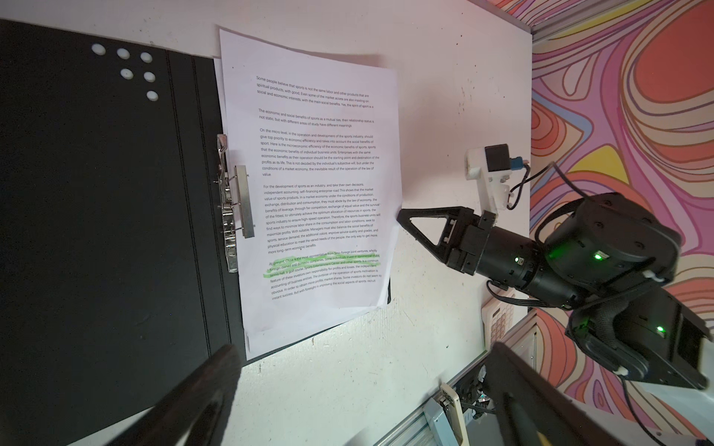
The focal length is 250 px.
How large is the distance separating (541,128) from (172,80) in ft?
2.71

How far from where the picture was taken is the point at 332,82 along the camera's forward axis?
12.72 inches

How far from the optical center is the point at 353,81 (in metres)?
0.34

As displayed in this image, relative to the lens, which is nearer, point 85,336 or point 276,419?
point 85,336

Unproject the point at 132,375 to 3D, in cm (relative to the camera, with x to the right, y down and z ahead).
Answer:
(-20.7, 13.4, 22.8)

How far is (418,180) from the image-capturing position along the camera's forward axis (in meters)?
0.43

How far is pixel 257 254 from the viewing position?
0.28 m

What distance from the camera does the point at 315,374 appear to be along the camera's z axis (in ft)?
1.12

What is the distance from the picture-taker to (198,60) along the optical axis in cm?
24.0

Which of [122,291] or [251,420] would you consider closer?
[122,291]

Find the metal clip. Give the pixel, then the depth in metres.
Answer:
(234, 200), 0.265 metres

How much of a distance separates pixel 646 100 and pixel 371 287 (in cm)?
69.7

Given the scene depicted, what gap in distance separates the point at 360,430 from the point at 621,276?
393mm

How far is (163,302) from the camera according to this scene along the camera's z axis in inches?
9.36

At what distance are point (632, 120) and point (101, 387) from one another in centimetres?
95.6

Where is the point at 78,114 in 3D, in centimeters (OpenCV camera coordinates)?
(-22.4, -7.8, 19.8)

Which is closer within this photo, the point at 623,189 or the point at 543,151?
the point at 623,189

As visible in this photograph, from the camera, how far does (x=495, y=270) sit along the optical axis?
27.8cm
